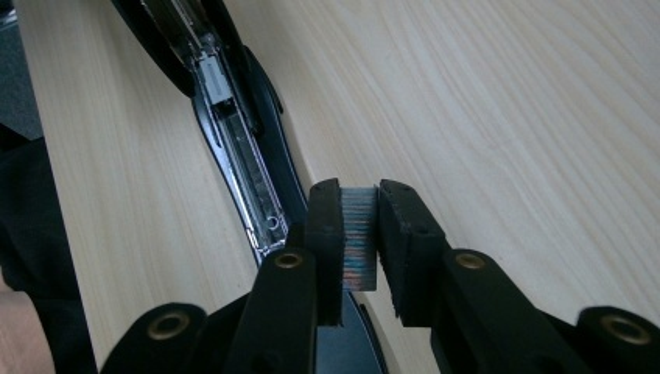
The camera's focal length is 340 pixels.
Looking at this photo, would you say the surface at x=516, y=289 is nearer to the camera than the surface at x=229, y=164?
yes
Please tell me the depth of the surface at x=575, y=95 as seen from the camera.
approximately 208 mm
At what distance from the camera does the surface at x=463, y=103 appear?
approximately 214 mm
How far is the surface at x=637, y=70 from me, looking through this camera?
approximately 208 mm
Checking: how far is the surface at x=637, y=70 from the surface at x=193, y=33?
approximately 266 mm
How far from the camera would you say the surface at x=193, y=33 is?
approximately 184 mm
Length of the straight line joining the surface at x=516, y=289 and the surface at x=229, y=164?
approximately 161 mm
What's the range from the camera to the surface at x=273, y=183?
approximately 191 mm
